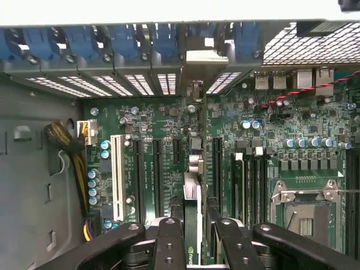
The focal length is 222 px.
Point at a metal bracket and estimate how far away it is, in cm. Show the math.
Position in the image: (204, 56)
Edge pixels: (186, 57), (227, 57)
Size in pixels = 227 - 186 = 41 px
Physical size ≈ 2.3 cm
Distance from the camera = focal length × physical size / size in pixels = 222 × 2.3 / 41 = 12.5 cm
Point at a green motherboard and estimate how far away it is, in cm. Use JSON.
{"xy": [169, 141], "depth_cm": 23.0}
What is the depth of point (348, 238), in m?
0.237
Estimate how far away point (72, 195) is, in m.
0.213
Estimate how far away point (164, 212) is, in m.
0.230
